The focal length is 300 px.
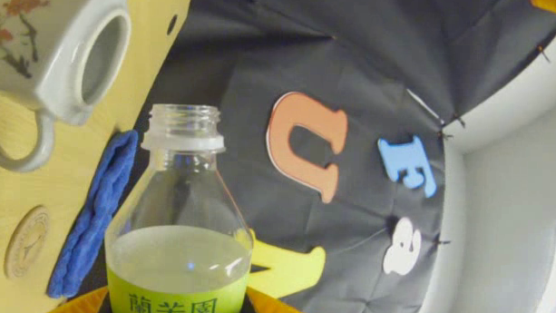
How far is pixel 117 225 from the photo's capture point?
0.328 feet

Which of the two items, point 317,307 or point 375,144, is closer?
point 317,307

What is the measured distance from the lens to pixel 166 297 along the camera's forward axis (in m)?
0.09

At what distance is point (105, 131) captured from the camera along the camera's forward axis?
0.43 m

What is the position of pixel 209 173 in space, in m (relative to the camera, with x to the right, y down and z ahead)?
(-0.027, 0.008, 0.114)

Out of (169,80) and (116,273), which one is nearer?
(116,273)

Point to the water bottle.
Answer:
(177, 254)

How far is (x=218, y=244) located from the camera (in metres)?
0.10

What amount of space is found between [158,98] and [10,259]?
585mm

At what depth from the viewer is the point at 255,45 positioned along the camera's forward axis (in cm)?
89.1

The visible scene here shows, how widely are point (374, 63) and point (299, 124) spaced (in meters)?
0.57

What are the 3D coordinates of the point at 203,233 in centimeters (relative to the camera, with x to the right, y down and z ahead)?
(-2.7, 3.3, 10.2)

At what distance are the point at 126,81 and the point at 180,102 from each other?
0.27 meters

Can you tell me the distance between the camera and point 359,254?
36.88 inches

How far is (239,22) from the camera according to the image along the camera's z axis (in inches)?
34.90

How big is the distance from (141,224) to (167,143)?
0.04 metres

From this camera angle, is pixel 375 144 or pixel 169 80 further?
pixel 375 144

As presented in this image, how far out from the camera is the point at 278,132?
2.776 ft
